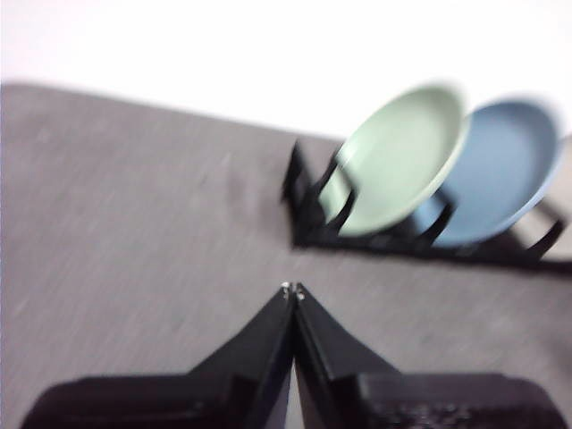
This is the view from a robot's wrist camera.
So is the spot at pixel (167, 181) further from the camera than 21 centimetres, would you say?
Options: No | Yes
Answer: Yes
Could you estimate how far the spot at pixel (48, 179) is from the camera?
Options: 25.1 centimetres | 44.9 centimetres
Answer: 44.9 centimetres
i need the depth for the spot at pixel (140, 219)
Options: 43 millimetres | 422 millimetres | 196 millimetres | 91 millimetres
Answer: 422 millimetres
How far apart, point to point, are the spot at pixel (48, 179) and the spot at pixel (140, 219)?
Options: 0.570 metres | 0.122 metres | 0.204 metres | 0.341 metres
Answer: 0.122 metres
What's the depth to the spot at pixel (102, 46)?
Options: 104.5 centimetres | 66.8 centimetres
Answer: 66.8 centimetres
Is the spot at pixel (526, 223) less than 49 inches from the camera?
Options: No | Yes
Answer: Yes
